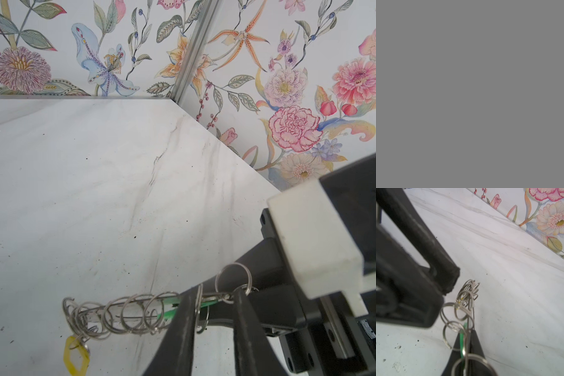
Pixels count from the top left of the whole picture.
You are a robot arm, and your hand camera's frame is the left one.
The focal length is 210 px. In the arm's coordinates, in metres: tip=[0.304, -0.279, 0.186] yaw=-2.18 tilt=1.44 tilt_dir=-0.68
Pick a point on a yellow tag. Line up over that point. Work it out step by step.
Yellow tag: at (76, 356)
Spot straight below the gripper: (212, 304)
Gap right in the picture: about -0.047 m
Gap up in the picture: about 0.026 m (measured in the arm's xy plane; from this camera angle, the point appears below the landing spot)
Picture right, in the arm's axes = (cos(yaw), sin(yaw)) = (cos(-2.18), sin(-2.18)) = (-0.572, -0.820)
Picture up, in the arm's axes = (-sin(yaw), cos(yaw)) = (0.820, -0.572)
Move = gap right * picture right + gap up * picture up = -0.047 * (-0.572, -0.820) + 0.026 * (0.820, -0.572) = (0.048, 0.024) m
New position = tip + move = (0.304, -0.279) + (0.048, 0.024) = (0.352, -0.255) m
Distance to move = sqrt(0.048^2 + 0.024^2) = 0.054 m
Lined up before the move (within 0.02 m)? 0.054 >= 0.02, so no
